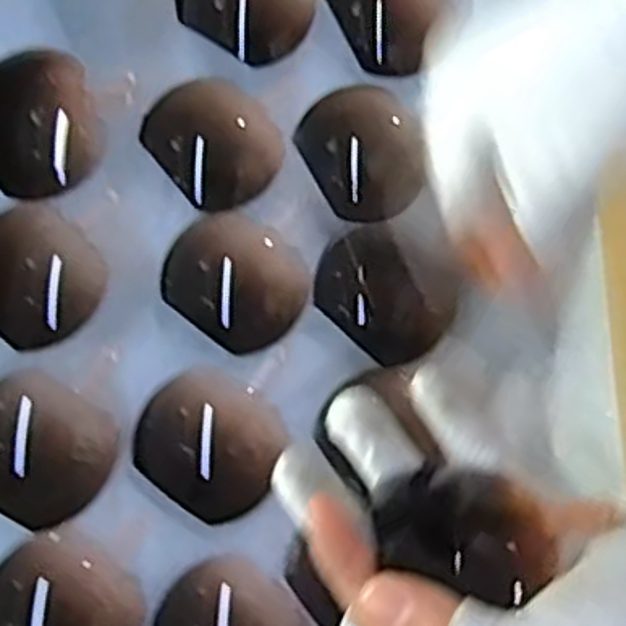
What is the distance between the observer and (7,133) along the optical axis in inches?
17.59

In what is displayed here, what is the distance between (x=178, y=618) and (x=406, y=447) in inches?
5.96

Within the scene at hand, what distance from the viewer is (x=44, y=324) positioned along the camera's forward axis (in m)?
0.435

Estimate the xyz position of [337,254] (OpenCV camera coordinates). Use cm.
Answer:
(1.2, -2.9, 43.5)

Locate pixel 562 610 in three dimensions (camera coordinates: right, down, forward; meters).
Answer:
(0.071, 0.083, 0.270)

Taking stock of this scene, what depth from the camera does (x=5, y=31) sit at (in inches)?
16.99

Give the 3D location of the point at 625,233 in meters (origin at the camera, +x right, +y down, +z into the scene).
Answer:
(0.138, -0.036, 0.392)

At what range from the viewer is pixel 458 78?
0.297m

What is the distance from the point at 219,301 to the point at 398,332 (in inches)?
3.53

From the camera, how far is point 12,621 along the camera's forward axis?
420mm

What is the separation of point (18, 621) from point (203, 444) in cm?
10.7

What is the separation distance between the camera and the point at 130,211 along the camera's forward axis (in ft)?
1.383

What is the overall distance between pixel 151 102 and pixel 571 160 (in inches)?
9.27

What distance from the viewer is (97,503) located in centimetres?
41.3

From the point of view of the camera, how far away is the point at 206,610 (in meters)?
0.436

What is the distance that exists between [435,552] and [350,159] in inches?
8.36

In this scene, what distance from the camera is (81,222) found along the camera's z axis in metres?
0.418
